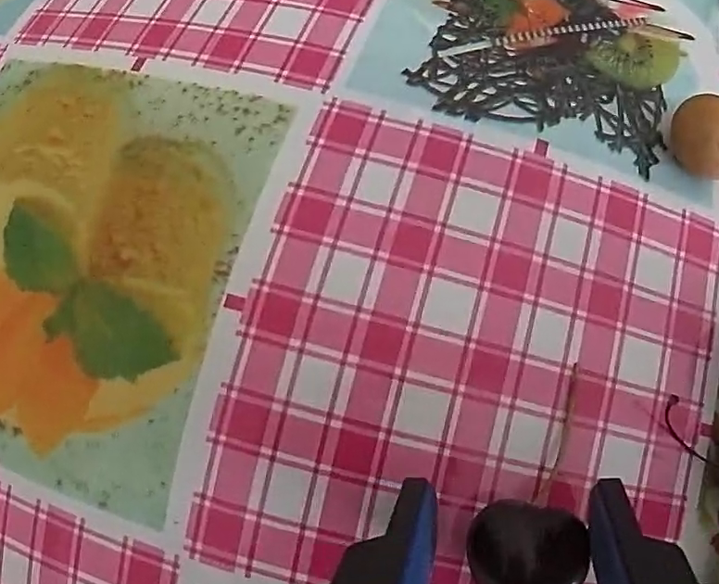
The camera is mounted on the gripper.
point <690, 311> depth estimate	13.8 cm
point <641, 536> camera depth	8.2 cm
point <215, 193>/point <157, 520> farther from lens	point <215, 193>
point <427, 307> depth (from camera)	13.9 cm
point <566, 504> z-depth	12.6 cm
